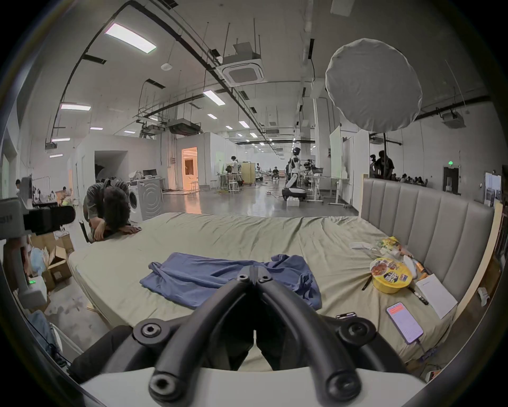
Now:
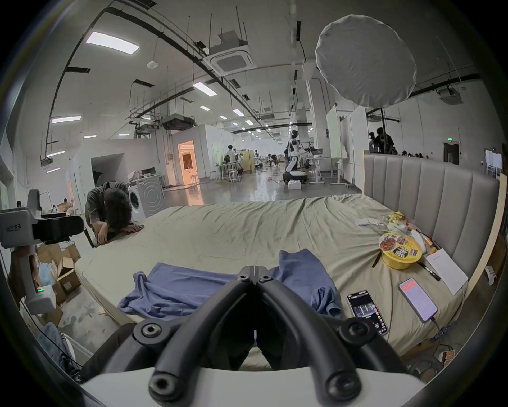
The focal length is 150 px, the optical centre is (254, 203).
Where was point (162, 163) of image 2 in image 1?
[164, 165]
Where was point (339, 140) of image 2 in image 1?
[341, 160]
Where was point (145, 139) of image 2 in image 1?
[150, 140]
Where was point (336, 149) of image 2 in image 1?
[337, 169]
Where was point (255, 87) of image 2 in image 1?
[263, 101]
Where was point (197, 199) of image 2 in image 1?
[195, 207]
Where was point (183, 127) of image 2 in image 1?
[189, 133]
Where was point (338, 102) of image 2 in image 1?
[343, 122]
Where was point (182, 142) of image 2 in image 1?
[186, 147]
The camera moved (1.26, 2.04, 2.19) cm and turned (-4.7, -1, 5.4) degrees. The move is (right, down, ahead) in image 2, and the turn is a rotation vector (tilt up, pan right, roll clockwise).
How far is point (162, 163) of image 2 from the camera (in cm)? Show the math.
Same point in image 1: (164, 165)
Lens distortion: too large to triangulate
Depth by eye ~ 673.6 cm
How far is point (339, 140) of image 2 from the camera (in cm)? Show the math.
Same point in image 1: (341, 160)
Lens distortion: too large to triangulate
Depth by eye ~ 322.8 cm
